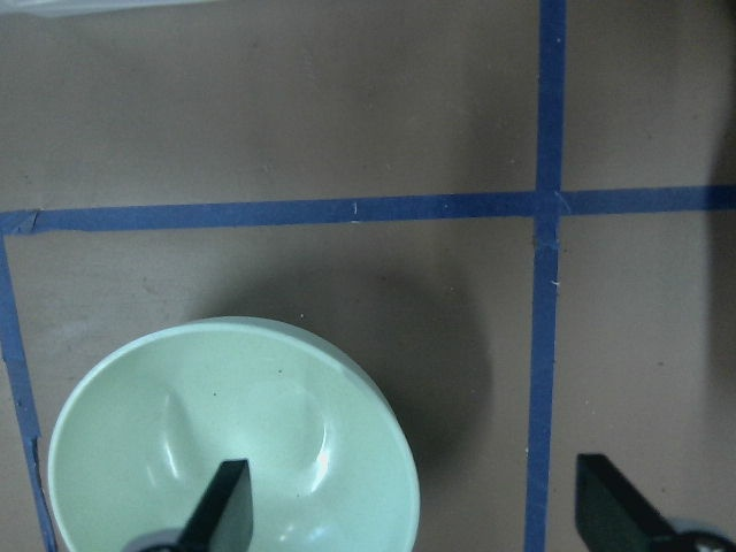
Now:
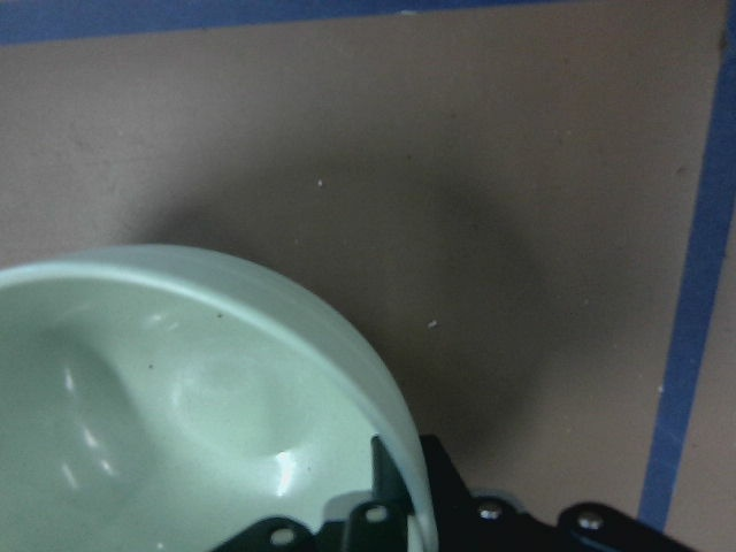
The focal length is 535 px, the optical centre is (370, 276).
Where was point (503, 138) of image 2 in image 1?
[413, 291]
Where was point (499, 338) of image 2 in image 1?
[419, 416]
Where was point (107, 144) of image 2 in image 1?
[166, 290]
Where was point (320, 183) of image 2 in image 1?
[302, 316]
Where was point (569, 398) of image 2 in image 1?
[468, 457]
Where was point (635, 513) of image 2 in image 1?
[522, 543]
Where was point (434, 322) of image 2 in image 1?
hidden
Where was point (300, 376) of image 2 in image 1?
[285, 443]
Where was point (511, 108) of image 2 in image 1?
[417, 274]
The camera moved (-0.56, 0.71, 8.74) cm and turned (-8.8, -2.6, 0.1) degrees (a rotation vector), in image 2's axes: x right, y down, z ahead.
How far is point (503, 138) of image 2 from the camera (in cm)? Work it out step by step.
Match in image 1: (413, 291)
Lens distortion: small
Corrected for the turn = (413, 291) rotated by (8.8, 2.6, -0.1) degrees = (438, 208)
Disparity in y = 208 - 138 = 70 px
Pixels from centre = 208 - 276 = -68 px
Depth = (focal length · move down - pixels from centre · move ahead) / disparity = (535 · 0.71 - (-68) · 8.74) / 70 = (379.85 - (-594.32)) / 70 = 974.17 / 70 = 13.9 cm
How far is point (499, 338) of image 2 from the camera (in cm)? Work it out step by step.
Match in image 1: (419, 416)
Lens distortion: small
Corrected for the turn = (419, 416) rotated by (8.8, 2.6, -0.1) degrees = (442, 331)
Disparity in x = 442 - 499 = -57 px
Pixels from centre = 442 - 370 = 72 px
Depth = (focal length · move right - pixels from centre · move ahead) / disparity = (535 · (-0.56) - 72 · 8.74) / (-57) = (-299.6 - 629.28) / (-57) = -928.88 / (-57) = 16.3 cm
